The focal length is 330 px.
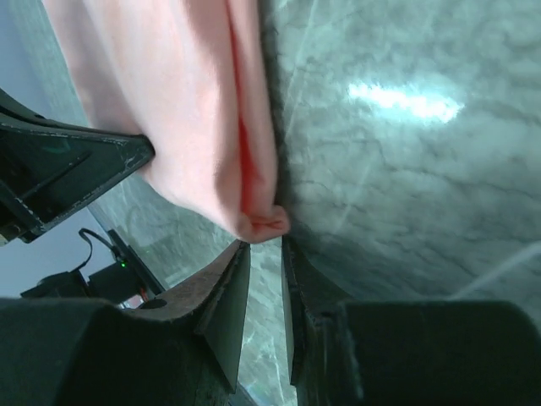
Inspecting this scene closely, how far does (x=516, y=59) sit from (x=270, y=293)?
0.515 feet

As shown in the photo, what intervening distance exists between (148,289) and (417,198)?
473 millimetres

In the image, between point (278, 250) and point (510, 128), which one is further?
point (278, 250)

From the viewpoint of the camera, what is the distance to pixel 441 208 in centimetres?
8.6

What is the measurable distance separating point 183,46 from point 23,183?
150 millimetres

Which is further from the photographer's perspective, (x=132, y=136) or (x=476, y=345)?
(x=132, y=136)

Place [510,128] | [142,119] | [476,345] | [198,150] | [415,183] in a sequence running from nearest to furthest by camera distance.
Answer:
[476,345] → [510,128] → [415,183] → [198,150] → [142,119]

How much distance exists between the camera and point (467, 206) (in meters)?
0.081

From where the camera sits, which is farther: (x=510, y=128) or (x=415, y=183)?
(x=415, y=183)

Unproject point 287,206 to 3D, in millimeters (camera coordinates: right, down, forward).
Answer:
(4, 2, 140)

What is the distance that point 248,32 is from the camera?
108 mm

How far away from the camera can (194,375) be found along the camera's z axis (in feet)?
0.223

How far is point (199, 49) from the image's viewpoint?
0.377 feet

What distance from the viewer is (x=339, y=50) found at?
0.090m

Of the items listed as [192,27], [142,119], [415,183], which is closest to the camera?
[415,183]

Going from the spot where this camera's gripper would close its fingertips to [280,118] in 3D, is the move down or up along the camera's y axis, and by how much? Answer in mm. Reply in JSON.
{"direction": "up", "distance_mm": 48}

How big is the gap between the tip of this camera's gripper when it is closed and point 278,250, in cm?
1.5

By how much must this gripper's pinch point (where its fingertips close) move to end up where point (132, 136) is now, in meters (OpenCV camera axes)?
(-0.087, -0.059, 0.061)

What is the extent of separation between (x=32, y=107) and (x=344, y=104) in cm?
67.9

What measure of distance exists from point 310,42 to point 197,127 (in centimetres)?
6.5

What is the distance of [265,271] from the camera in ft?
0.601

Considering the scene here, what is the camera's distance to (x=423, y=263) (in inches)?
3.85

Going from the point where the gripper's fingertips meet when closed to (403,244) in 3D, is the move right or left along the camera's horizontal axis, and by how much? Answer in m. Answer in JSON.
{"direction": "right", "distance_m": 0.044}

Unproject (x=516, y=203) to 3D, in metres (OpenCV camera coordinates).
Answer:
(0.052, 0.000, 0.072)

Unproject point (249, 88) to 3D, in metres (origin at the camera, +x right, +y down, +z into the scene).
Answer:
(-0.010, -0.040, 0.118)

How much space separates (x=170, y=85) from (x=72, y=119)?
1.249ft

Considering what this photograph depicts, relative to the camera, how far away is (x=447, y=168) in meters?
0.081
